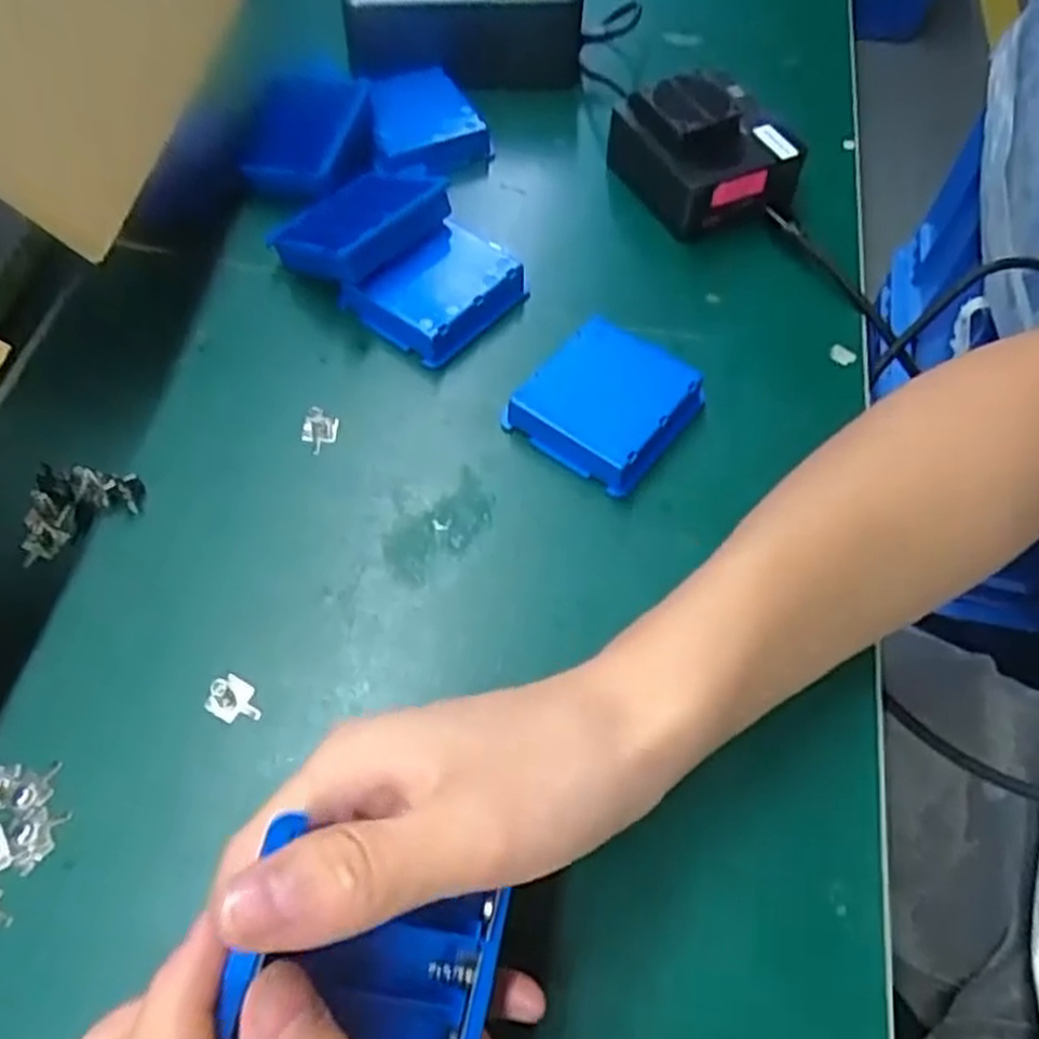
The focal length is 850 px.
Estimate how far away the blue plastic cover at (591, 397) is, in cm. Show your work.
Edges: (544, 363), (673, 443)
True size: about 6.6 cm
Size in pixels = sqrt((673 - 544)^2 + (443 - 363)^2) = 152 px
Depth = focal length * true size / size in pixels = 850 * 6.6 / 152 = 36.9 cm
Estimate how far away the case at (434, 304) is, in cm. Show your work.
Edges: (381, 337), (496, 244)
True size: about 7.0 cm
Size in pixels = sqrt((496 - 381)^2 + (337 - 244)^2) = 148 px
Depth = focal length * true size / size in pixels = 850 * 7.0 / 148 = 40.2 cm
